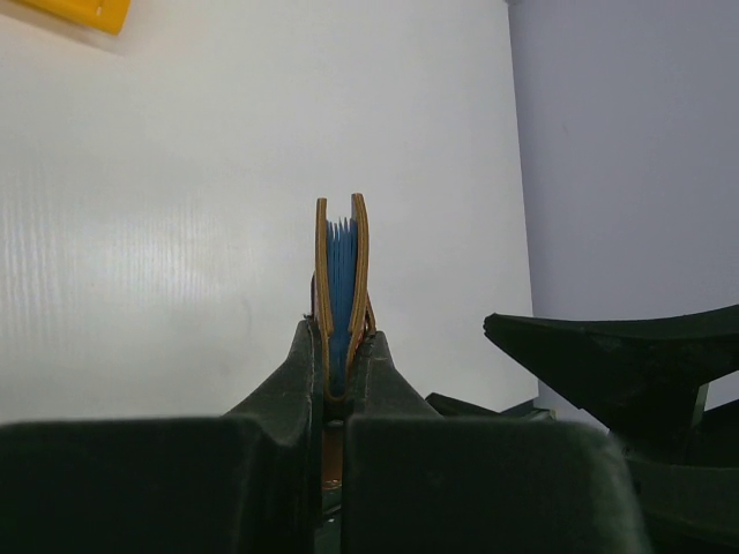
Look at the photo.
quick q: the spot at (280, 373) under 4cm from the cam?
no
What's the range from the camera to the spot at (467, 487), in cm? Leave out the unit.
3.0
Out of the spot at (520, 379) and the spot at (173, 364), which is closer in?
spot at (173, 364)
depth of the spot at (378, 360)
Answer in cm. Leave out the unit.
11.1
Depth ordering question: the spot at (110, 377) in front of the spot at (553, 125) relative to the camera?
yes
